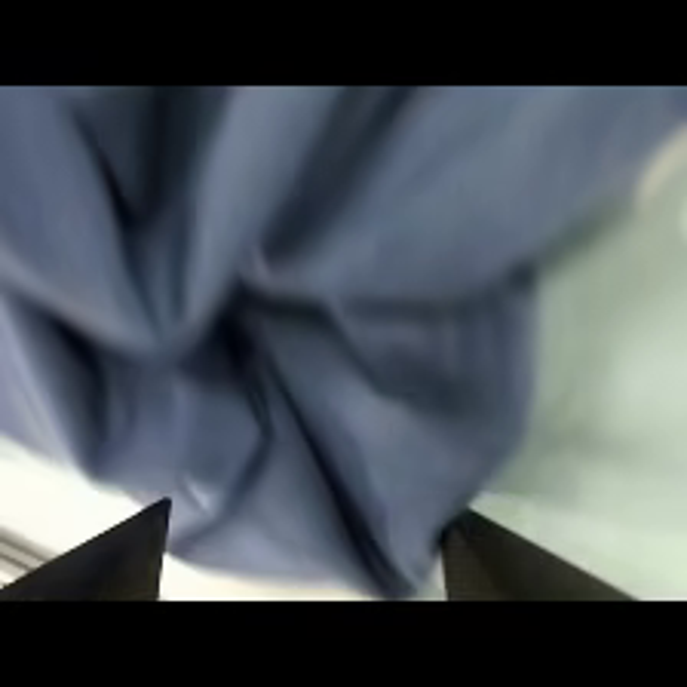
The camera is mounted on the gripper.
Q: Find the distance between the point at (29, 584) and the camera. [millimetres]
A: Roughly 137 millimetres
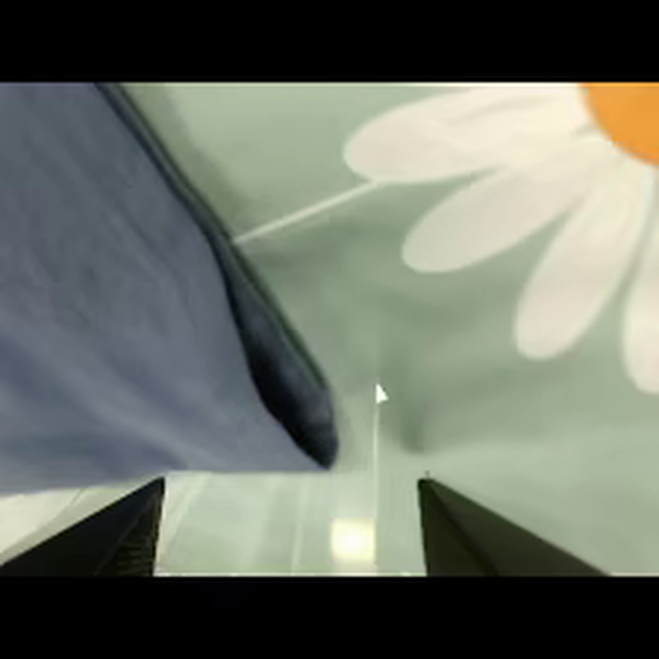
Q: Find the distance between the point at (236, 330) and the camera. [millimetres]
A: Roughly 183 millimetres
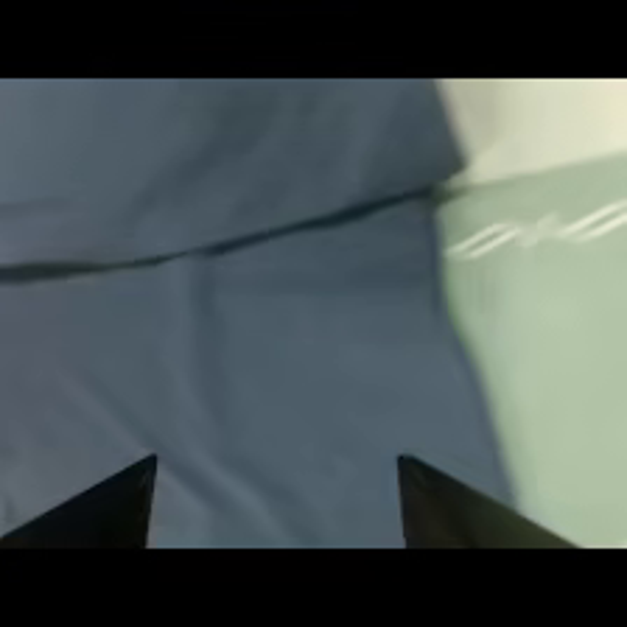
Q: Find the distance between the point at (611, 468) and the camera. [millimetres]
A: Roughly 219 millimetres
